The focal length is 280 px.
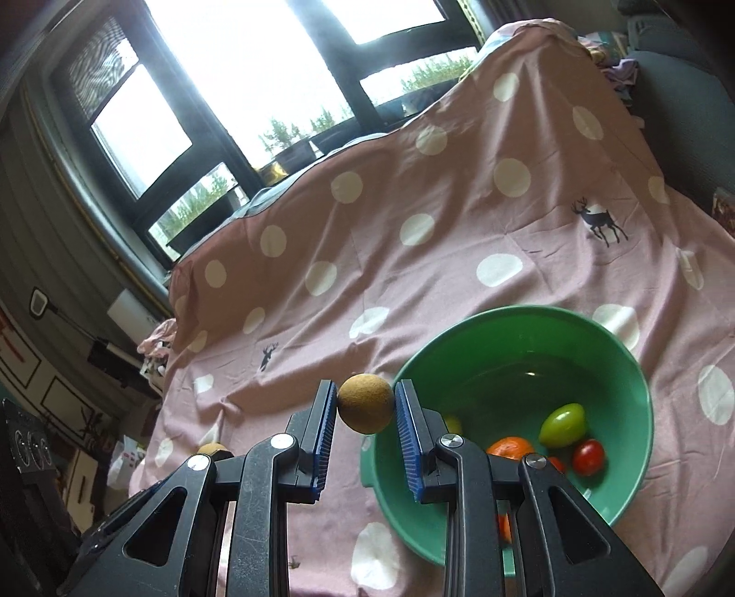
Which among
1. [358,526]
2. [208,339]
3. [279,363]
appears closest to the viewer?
[358,526]

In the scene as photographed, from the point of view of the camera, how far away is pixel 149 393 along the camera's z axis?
1.18 metres

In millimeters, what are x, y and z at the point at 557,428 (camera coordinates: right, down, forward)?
(153, 91, 176)

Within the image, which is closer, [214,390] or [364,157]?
[214,390]

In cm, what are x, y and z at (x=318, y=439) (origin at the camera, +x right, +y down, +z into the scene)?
(-1.5, 4.0, 8.4)

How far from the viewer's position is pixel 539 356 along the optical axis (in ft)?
0.76

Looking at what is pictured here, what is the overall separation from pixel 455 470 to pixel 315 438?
44 millimetres

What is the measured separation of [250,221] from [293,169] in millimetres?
799

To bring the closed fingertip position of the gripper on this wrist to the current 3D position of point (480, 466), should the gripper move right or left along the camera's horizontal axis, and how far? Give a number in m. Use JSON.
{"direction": "right", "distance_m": 0.031}

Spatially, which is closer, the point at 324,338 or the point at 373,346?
the point at 373,346

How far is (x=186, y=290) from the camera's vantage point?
2.172 feet

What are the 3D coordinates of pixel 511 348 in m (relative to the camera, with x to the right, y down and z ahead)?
(0.137, 0.031, 0.241)

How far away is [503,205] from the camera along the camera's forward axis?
420 millimetres

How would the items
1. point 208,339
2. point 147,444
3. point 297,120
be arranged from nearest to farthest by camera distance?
point 208,339 → point 297,120 → point 147,444

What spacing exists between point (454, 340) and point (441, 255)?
24.2 centimetres

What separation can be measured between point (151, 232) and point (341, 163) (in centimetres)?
127.6

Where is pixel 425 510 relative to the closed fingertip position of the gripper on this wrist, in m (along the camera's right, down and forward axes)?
(0.046, 0.120, 0.056)

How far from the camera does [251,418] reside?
1.322 ft

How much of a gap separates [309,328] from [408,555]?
1.203 feet

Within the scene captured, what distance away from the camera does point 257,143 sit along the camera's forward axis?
1070mm

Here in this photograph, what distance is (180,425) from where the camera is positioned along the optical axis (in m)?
0.46

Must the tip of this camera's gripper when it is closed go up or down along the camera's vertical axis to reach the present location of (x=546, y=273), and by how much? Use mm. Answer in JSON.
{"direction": "up", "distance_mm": 93}

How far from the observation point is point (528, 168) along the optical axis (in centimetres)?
38.4

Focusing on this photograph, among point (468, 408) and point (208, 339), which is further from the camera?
point (208, 339)

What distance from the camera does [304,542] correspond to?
0.740ft

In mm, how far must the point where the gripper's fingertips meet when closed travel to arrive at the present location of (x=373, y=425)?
16

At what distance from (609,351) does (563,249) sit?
0.24 m
